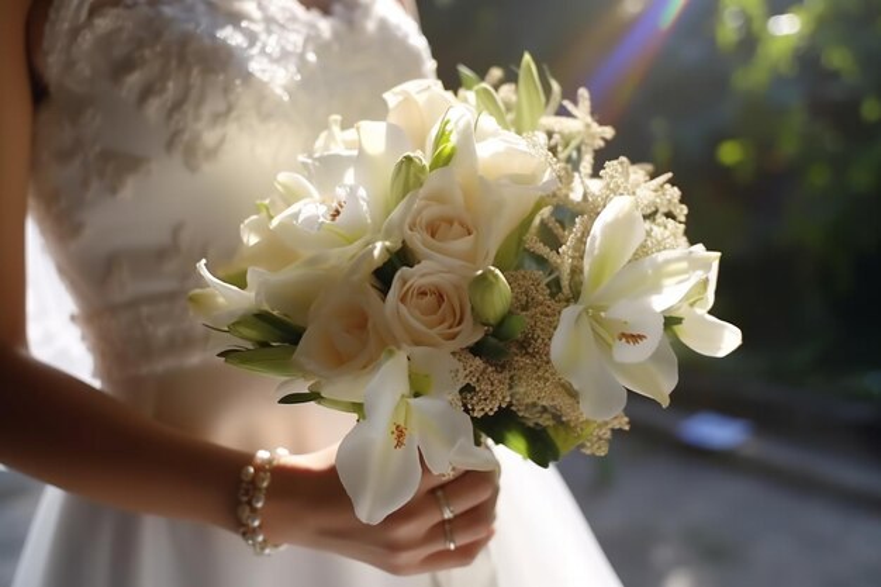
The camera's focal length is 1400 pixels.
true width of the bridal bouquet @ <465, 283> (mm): 255
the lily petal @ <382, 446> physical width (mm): 37
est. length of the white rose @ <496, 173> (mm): 64
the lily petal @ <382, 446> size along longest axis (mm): 81
